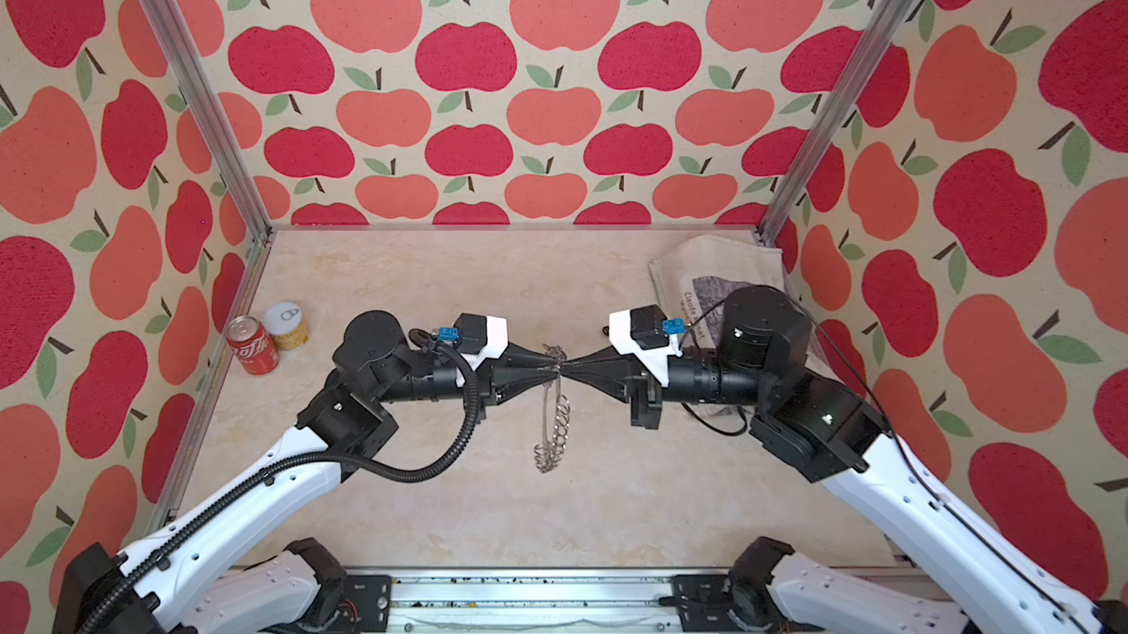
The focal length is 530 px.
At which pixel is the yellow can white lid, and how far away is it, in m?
(285, 321), 1.012 m
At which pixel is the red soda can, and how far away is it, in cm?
(256, 349), 93.1 cm
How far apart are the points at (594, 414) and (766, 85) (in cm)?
70.3
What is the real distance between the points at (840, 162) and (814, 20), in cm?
27.3
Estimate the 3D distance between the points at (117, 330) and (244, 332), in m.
0.19
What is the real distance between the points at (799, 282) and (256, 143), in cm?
120.4
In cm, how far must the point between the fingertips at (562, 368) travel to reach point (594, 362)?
3.8
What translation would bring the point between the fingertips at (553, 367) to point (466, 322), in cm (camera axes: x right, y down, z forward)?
-9.7, -5.0, 0.2
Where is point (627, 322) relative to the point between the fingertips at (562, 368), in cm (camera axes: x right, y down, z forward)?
4.5, -5.8, -9.6
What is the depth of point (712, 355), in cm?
52.7
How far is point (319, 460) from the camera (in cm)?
48.9
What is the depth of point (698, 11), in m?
0.92
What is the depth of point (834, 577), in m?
0.59
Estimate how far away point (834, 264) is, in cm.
100.7
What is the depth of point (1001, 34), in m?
0.70
